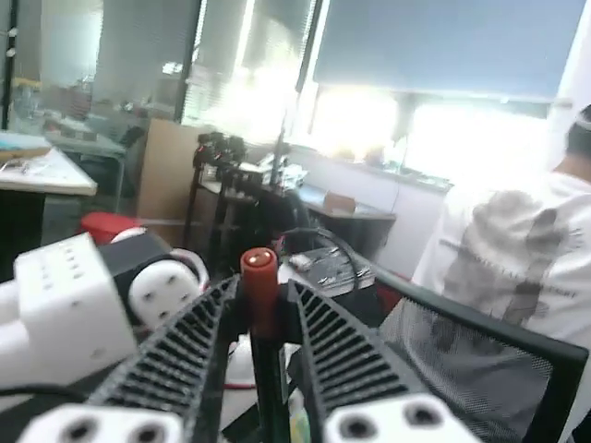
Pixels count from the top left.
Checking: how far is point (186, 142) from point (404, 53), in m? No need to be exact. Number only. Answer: 1.38
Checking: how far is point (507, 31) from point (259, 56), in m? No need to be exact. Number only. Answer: 1.53
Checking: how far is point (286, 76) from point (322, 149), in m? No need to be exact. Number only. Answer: 0.62
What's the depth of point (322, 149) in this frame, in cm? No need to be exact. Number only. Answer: 287
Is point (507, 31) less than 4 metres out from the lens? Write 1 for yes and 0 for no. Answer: 1
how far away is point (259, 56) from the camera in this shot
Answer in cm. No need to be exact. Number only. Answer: 290
